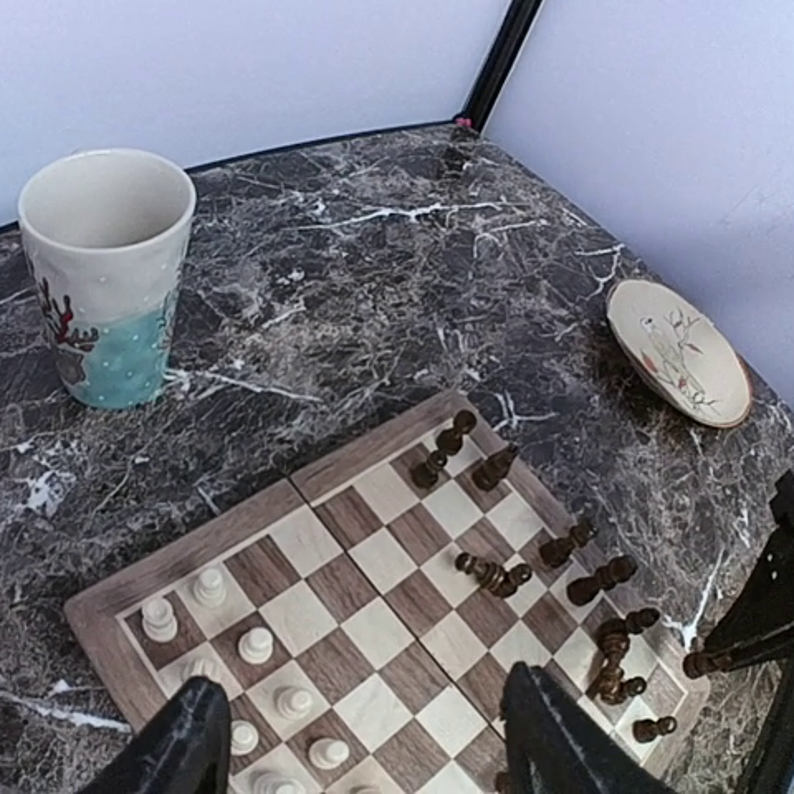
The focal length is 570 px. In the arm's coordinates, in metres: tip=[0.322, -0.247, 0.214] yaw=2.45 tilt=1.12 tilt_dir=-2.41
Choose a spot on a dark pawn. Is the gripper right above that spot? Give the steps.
Dark pawn: pixel (621, 569)
Spot straight below the gripper: (253, 752)
Error right in the image: about 0.186 m
Error up in the image: about 0.087 m
Image right, in the arm's axes = (cos(yaw), sin(yaw)) = (cos(2.45), sin(2.45)) = (-0.770, 0.638)
Image up, in the arm's axes = (-sin(yaw), cos(yaw)) = (-0.638, -0.770)
Move = error right * image right + error up * image up = 0.186 * (-0.770, 0.638) + 0.087 * (-0.638, -0.770) = (-0.199, 0.052) m
Goal = tip + move = (0.322, -0.247) + (-0.199, 0.052) = (0.123, -0.195) m
Length of the move = sqrt((-0.199)^2 + 0.052^2) = 0.206 m
Lined up (within 0.02 m)? 0.206 >= 0.02, so no
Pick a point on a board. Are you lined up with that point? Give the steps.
Board: pixel (333, 558)
Spot straight below the gripper: (253, 752)
Error right in the image: about 0.034 m
Error up in the image: about 0.103 m
Image right, in the arm's axes = (cos(yaw), sin(yaw)) = (cos(2.45), sin(2.45)) = (-0.770, 0.638)
Image up, in the arm's axes = (-sin(yaw), cos(yaw)) = (-0.638, -0.770)
Move = error right * image right + error up * image up = 0.034 * (-0.770, 0.638) + 0.103 * (-0.638, -0.770) = (-0.092, -0.058) m
Goal = tip + move = (0.322, -0.247) + (-0.092, -0.058) = (0.230, -0.305) m
Length of the move = sqrt((-0.092)^2 + (-0.058)^2) = 0.109 m
Lined up (within 0.02 m)? 0.109 >= 0.02, so no
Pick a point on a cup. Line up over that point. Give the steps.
Cup: pixel (106, 215)
Spot straight below the gripper: (253, 752)
Error right in the image: about -0.124 m
Error up in the image: about 0.255 m
Image right, in the arm's axes = (cos(yaw), sin(yaw)) = (cos(2.45), sin(2.45)) = (-0.770, 0.638)
Image up, in the arm's axes = (-sin(yaw), cos(yaw)) = (-0.638, -0.770)
Move = error right * image right + error up * image up = -0.124 * (-0.770, 0.638) + 0.255 * (-0.638, -0.770) = (-0.067, -0.275) m
Goal = tip + move = (0.322, -0.247) + (-0.067, -0.275) = (0.255, -0.522) m
Length of the move = sqrt((-0.067)^2 + (-0.275)^2) = 0.283 m
Already lined up (within 0.02 m)? 0.283 >= 0.02, so no
